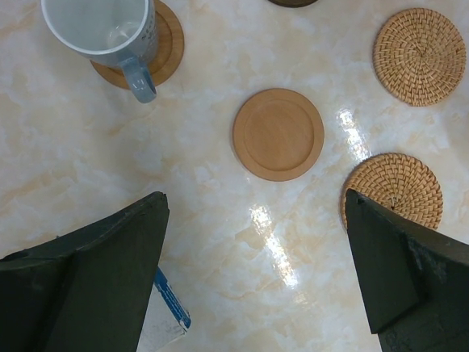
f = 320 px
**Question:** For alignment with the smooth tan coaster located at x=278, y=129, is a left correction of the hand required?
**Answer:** No

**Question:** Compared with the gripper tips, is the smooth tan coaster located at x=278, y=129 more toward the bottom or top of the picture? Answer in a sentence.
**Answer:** The smooth tan coaster located at x=278, y=129 is closer to the top edge than the gripper tips.

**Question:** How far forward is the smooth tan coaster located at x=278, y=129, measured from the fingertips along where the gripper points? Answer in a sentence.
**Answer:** The along-axis distance from the fingertips to the smooth tan coaster located at x=278, y=129 works out to 13.8 cm.

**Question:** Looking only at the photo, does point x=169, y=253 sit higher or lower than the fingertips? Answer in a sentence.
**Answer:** In the photo, point x=169, y=253 appears lower than the fingertips.

